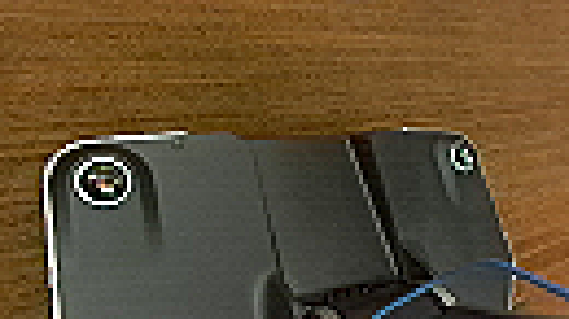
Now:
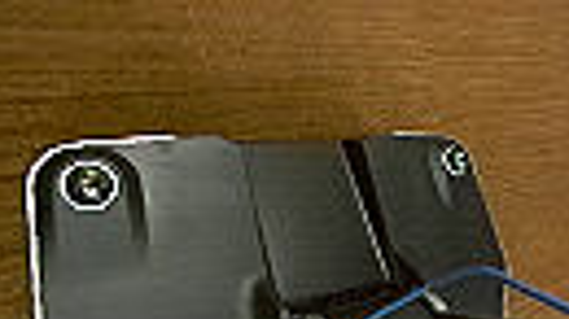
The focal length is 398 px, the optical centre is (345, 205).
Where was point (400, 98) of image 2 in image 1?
[405, 93]
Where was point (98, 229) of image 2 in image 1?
[112, 224]
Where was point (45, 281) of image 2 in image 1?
[62, 276]
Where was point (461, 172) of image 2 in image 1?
[469, 168]
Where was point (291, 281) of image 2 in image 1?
[300, 276]
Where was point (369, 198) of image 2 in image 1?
[378, 195]
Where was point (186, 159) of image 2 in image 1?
[195, 155]
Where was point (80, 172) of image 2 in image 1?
[95, 168]
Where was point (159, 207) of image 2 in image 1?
[172, 203]
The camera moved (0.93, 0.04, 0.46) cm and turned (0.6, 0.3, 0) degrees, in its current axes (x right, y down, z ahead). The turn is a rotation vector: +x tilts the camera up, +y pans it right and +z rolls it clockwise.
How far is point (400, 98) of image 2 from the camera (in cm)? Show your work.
Match in image 1: (405, 93)
Lens distortion: small
With the camera's turn undone = (405, 93) rotated by (-0.6, -0.3, 0) degrees = (403, 98)
Shift in x = 403 - 400 = 3 px, too small to triangulate
Depth ≈ 97.5 cm
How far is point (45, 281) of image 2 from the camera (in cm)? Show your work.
Match in image 1: (62, 276)
Lens distortion: small
With the camera's turn undone = (62, 276) rotated by (-0.6, -0.3, 0) degrees = (58, 281)
Shift in x = 58 - 45 = 13 px
Pixels from centre = 58 - 345 = -287 px
Depth = (focal length * move right - pixels from centre * move ahead) / shift = (398 * 0.93 - (-287) * 0.46) / 13 = (370.14 - (-132.02)) / 13 = 502.16 / 13 = 38.6 cm
